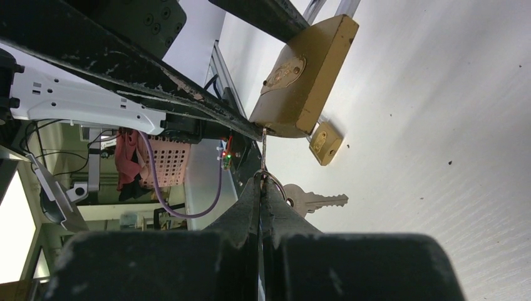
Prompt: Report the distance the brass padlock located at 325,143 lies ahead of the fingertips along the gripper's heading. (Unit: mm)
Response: 102 mm

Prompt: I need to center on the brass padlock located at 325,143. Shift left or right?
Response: right

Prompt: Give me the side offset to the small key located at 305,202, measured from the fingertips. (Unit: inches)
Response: right 0.9 in

